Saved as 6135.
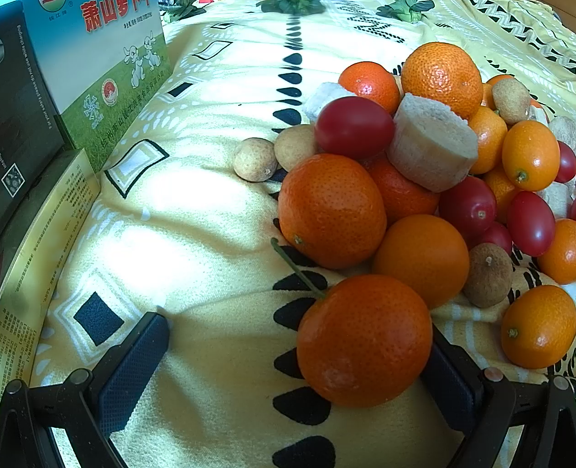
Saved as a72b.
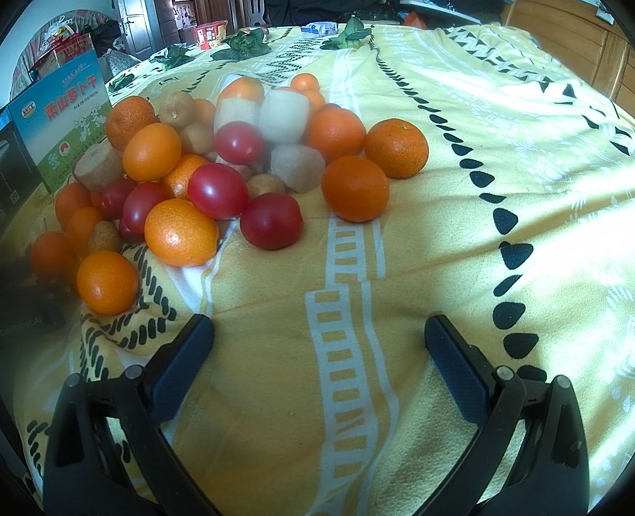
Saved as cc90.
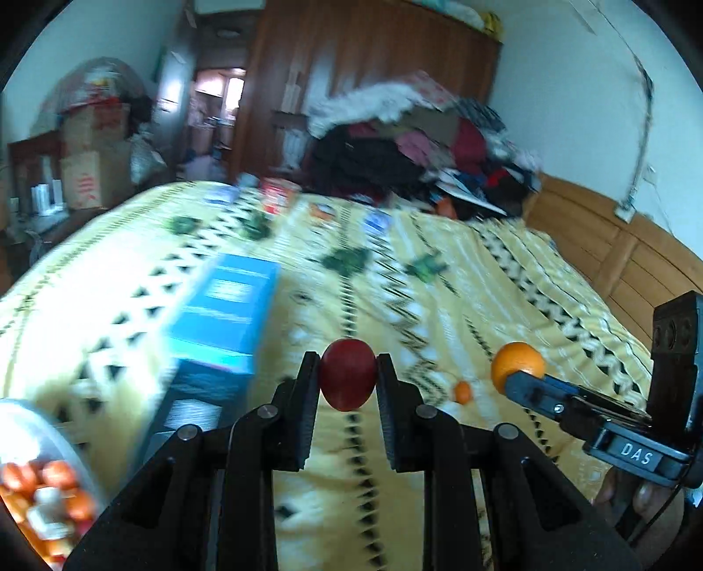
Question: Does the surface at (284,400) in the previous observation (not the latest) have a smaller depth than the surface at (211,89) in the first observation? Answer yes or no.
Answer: yes

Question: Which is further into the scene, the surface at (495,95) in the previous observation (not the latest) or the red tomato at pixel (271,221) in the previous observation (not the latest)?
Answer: the surface at (495,95) in the previous observation (not the latest)

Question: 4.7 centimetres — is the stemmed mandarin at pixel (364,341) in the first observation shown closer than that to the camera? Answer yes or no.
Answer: no

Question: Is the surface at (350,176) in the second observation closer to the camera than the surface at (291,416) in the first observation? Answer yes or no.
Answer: no

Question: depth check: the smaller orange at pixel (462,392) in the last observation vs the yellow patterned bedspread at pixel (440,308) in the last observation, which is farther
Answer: the yellow patterned bedspread

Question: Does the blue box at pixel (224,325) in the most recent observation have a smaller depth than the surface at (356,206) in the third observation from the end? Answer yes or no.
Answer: no

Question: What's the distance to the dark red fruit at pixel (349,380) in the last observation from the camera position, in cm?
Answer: about 10.4 centimetres

